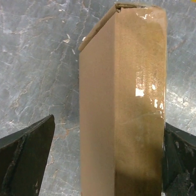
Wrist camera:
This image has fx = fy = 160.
Estimate how far the box at 124,102 sits to the left or right of the gripper tips. Measure in mm. No need to be exact. Use signs: + is right.
Answer:
15
